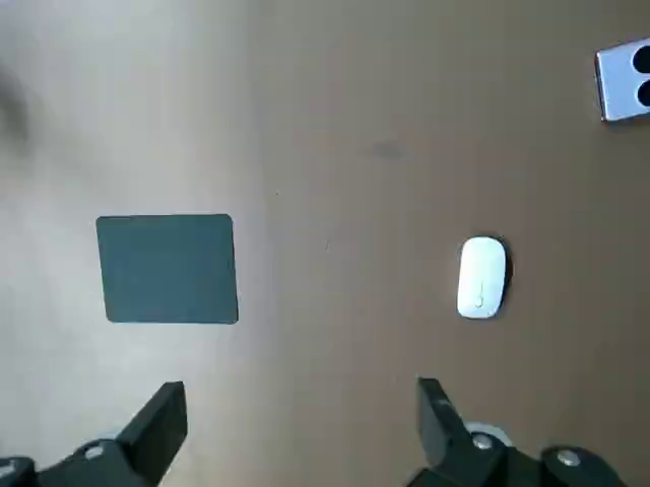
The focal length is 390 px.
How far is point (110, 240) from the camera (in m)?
0.582
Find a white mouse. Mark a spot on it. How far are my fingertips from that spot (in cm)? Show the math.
Where the fingertips would meet: pixel (304, 382), depth ~ 15.6 cm
White mouse: pixel (481, 281), depth ~ 52.1 cm
Forward = object depth - fingertip depth = 52.1 - 15.6 = 36.5 cm
Right of the fingertips ~ 21.5 cm
Down from the fingertips ~ -0.6 cm
Total distance = sqrt(forward**2 + right**2 + down**2) = sqrt(36.5**2 + 21.5**2 + (-0.6)**2) = 42.4 cm
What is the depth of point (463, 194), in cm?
52.6
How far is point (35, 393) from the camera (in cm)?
63.3
